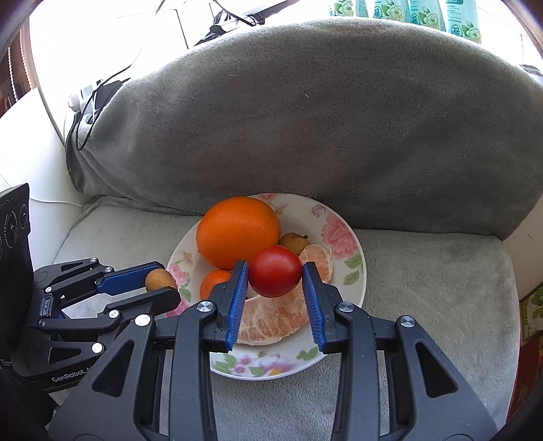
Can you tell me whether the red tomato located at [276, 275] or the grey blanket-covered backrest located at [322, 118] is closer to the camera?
the red tomato
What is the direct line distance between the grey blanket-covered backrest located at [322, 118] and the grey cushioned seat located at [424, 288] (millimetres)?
Roughly 168 millimetres in a straight line.
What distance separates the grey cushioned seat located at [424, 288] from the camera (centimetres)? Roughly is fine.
The depth is 14 centimetres.
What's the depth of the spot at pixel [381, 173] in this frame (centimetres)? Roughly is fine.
Somewhere near 15 centimetres.
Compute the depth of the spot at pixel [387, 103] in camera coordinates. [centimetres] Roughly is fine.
Maybe 11 centimetres.
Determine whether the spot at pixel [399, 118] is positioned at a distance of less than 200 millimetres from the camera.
Yes.
